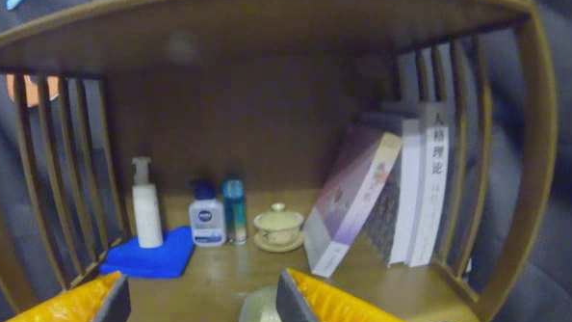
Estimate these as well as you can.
Looking at this photo, is point 266,232 or point 387,174 farther from where the picture was taken?
[1] point 266,232 [2] point 387,174
Answer: [1]
i need the depth for point 230,206
[1] 256 mm [2] 531 mm [3] 177 mm [4] 369 mm
Answer: [2]
What's the z-distance of point 345,196 from the camera?
[1] 213 mm [2] 49 mm [3] 444 mm [4] 103 mm
Answer: [3]
Camera distance of point 161,29?
[1] 574 mm [2] 262 mm [3] 1256 mm [4] 120 mm
Answer: [2]
Now find how far point 226,256 is from point 161,29.
[1] 413 mm [2] 1654 mm [3] 655 mm [4] 1041 mm
Answer: [1]
Distance of point 387,174 relative to point 230,206?
[1] 278 mm [2] 135 mm
Answer: [1]
From where the camera stands, is point 226,256 or point 20,110 closer?
[1] point 20,110 [2] point 226,256
Answer: [1]
